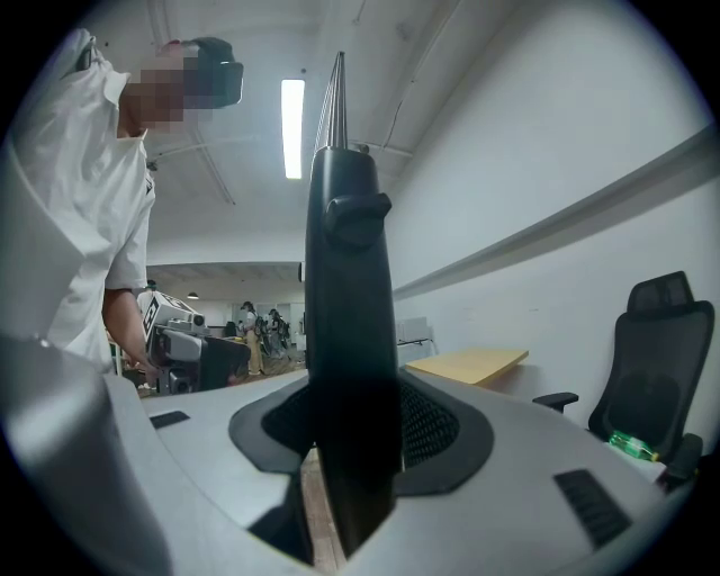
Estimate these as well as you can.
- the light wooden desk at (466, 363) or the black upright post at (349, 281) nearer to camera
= black upright post
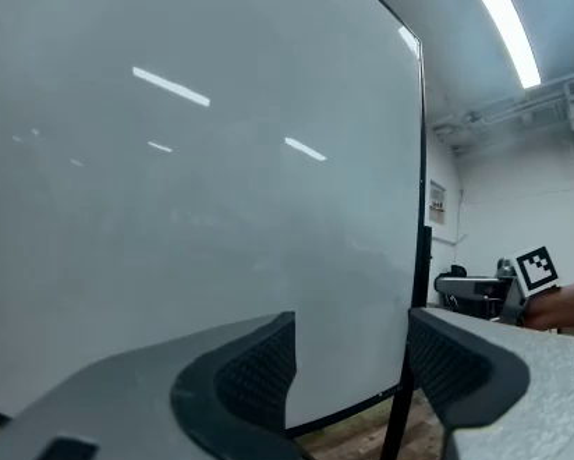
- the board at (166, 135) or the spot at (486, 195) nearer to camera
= board at (166, 135)
